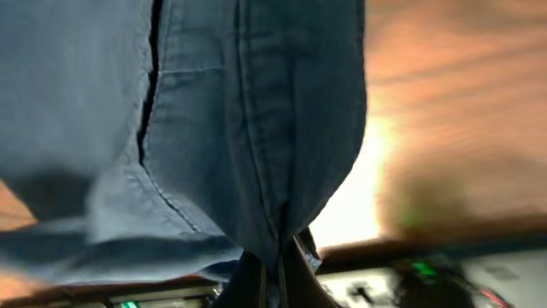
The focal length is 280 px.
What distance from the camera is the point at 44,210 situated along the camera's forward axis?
1.234 ft

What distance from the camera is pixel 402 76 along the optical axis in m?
0.21

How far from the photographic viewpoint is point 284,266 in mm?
73

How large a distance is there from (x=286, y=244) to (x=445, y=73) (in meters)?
0.20

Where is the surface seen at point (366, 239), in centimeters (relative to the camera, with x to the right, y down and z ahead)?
(9.4, 8.6, 27.2)

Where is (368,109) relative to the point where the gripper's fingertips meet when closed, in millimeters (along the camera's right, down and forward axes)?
(81, -70, 134)

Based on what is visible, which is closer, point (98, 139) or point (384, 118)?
point (384, 118)

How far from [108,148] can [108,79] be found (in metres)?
0.08

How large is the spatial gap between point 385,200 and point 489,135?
95mm

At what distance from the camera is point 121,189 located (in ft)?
1.05

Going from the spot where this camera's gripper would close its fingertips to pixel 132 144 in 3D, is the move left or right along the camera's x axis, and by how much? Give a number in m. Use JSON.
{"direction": "left", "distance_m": 0.151}

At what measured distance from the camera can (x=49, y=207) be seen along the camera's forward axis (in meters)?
0.37

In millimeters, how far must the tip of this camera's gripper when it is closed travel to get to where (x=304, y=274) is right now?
30

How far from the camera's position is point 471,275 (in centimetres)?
22.0

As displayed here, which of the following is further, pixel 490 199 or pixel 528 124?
pixel 490 199

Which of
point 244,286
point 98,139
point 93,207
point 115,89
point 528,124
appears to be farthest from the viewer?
point 93,207

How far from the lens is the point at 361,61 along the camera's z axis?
0.22 metres

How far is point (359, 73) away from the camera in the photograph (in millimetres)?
220

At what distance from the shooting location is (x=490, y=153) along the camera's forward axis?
217mm

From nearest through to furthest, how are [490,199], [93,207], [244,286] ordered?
[244,286]
[490,199]
[93,207]

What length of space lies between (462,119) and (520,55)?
0.05 meters

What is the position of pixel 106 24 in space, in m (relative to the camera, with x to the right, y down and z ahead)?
(-0.155, -0.121, 0.259)

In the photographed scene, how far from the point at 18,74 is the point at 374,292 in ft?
1.43

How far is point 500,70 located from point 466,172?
81 mm

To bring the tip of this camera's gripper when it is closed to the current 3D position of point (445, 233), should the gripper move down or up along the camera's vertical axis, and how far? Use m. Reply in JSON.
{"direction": "down", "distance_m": 0.038}

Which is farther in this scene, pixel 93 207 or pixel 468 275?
pixel 93 207

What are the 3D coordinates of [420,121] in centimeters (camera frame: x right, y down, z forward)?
(12.0, -2.5, 22.2)
